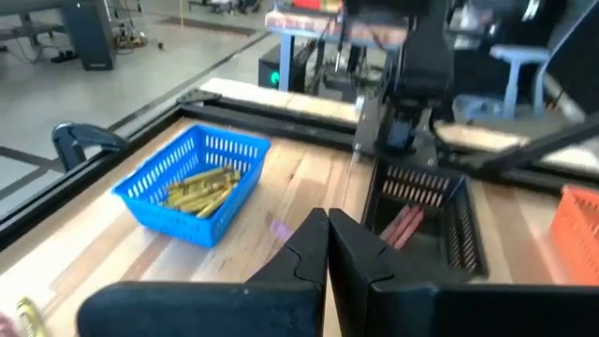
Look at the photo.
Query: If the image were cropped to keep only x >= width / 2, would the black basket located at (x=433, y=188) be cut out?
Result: No
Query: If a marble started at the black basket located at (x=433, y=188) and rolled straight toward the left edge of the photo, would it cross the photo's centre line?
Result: Yes
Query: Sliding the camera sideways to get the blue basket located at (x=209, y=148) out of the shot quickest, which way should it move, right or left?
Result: Right
